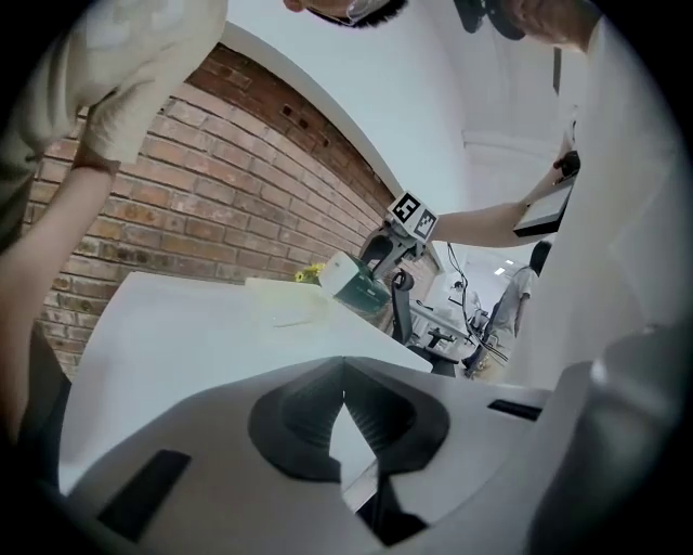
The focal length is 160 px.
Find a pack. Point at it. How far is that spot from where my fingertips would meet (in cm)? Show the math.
Where the fingertips would meet: pixel (356, 352), depth ~ 11.0 cm
Pack: pixel (354, 285), depth ~ 30.4 cm
Forward = object depth - fingertip depth = 30.4 - 11.0 = 19.4 cm
Right of the fingertips ~ 0.9 cm
Down from the fingertips ~ -3.8 cm
Distance = sqrt(forward**2 + right**2 + down**2) = sqrt(19.4**2 + 0.9**2 + (-3.8)**2) = 19.8 cm
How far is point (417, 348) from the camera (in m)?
1.105
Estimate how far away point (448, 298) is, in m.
1.620
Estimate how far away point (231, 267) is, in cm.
48.2
